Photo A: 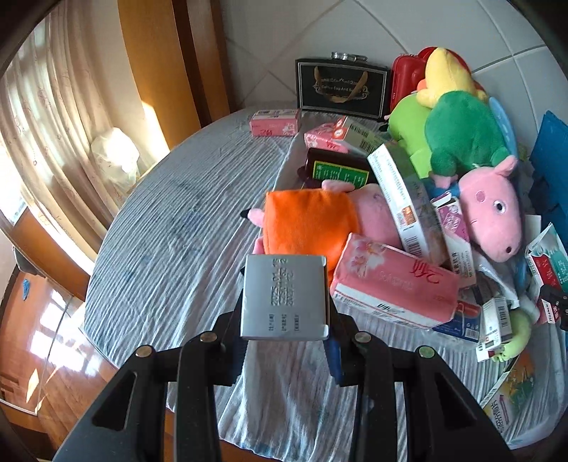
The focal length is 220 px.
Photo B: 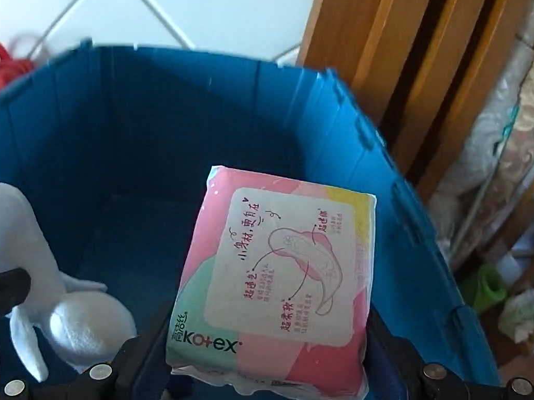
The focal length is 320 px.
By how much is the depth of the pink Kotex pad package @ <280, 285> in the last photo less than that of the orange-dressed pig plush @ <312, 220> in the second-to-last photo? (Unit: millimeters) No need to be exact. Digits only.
107

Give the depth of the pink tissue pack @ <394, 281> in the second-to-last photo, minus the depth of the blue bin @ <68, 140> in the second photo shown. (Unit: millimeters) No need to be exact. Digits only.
-204

